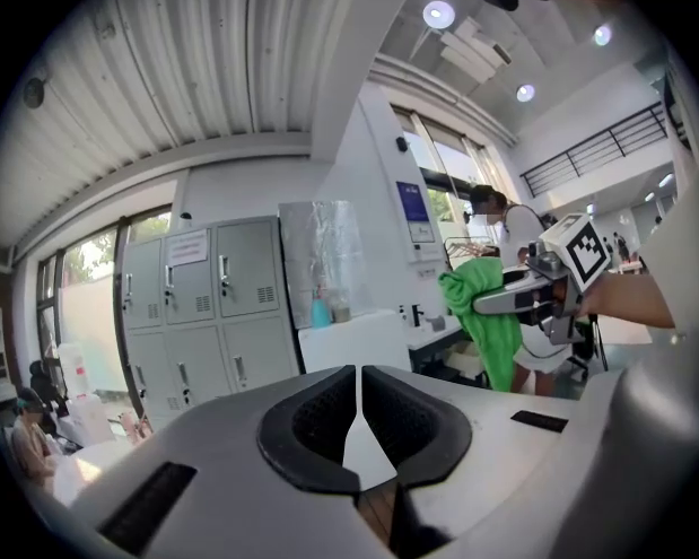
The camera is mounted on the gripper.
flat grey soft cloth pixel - No flat grey soft cloth in view
